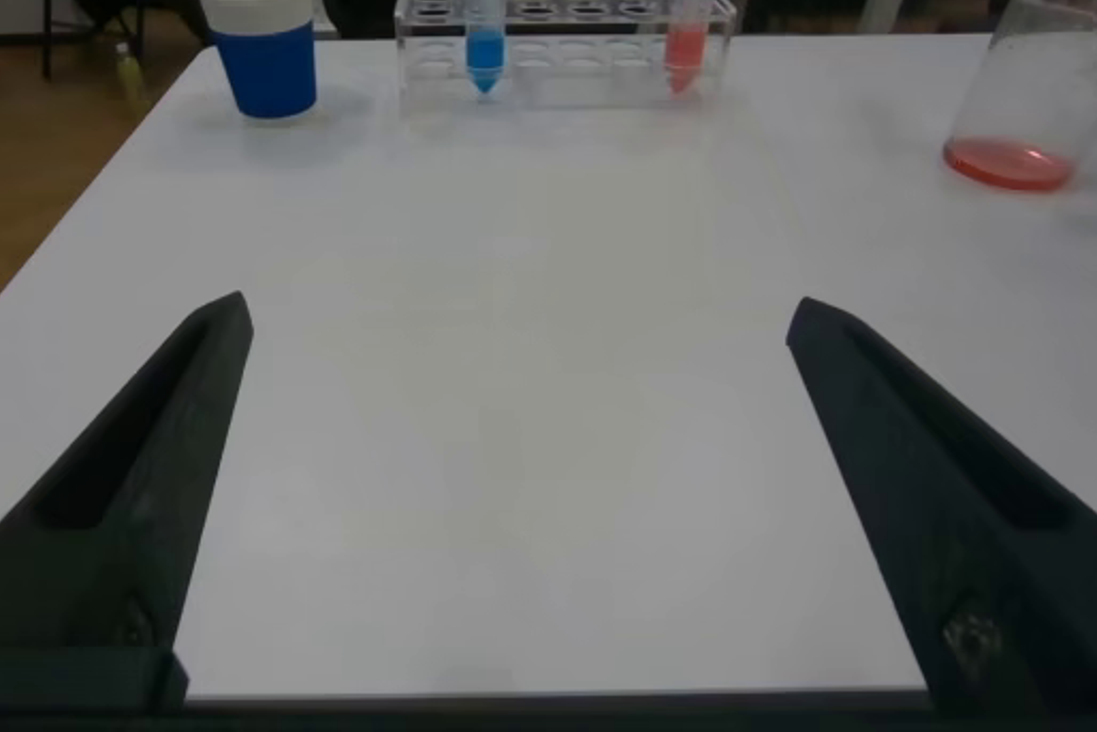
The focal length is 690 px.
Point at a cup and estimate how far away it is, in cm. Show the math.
Position in the image: (280, 88)
Opposite edges: (215, 44), (311, 42)
Size in the image = √((311 − 215)² + (44 − 42)²) = 96 px
Actual size ≈ 6.4 cm
Depth = focal length × actual size ÷ size in the image = 690 × 6.4 ÷ 96 = 46.0 cm
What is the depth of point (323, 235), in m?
0.396
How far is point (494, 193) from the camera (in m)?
0.429
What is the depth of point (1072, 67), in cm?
37.0
